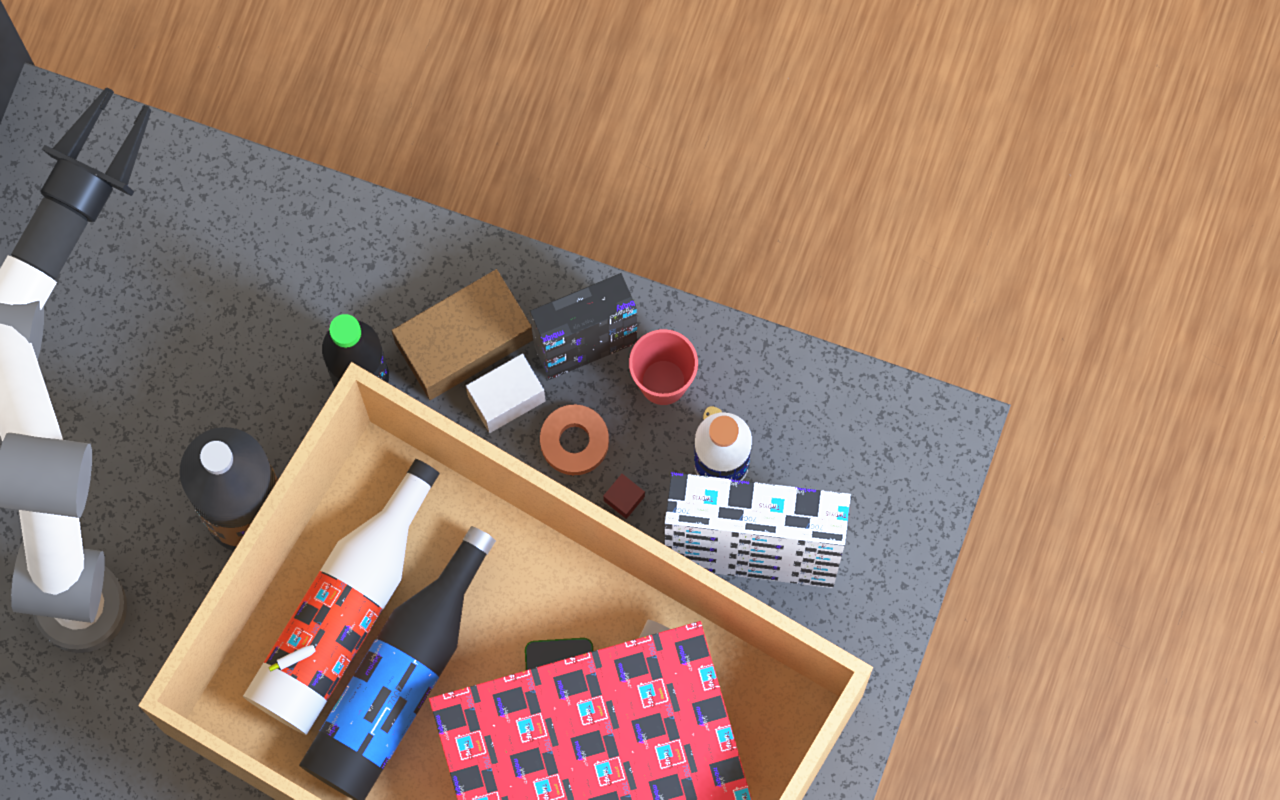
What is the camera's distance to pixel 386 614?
14.515 feet

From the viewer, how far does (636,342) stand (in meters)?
4.476

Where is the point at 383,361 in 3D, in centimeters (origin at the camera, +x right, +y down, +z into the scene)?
(-26.3, -4.0, 438.7)

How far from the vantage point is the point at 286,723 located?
4.375 metres

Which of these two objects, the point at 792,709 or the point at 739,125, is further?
the point at 739,125

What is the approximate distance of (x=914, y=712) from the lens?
5138 millimetres

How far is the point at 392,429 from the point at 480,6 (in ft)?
3.383

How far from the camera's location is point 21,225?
14.799 feet

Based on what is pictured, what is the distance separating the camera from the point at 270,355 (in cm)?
448.2

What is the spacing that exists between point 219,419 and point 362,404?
0.618 feet

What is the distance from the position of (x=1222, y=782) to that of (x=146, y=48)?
1598mm

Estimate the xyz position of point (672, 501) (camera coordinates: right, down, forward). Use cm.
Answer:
(3.2, 9.9, 417.1)

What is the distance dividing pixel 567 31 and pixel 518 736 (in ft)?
4.261

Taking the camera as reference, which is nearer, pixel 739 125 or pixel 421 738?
pixel 421 738

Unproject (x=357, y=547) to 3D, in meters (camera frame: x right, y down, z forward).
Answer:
(-0.289, 0.151, 4.364)

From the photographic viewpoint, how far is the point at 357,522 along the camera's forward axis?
4.443 meters

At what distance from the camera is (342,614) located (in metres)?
4.349

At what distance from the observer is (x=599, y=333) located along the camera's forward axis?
14.299 feet

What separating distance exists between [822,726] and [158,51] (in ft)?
4.673

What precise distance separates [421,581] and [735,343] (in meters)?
0.413
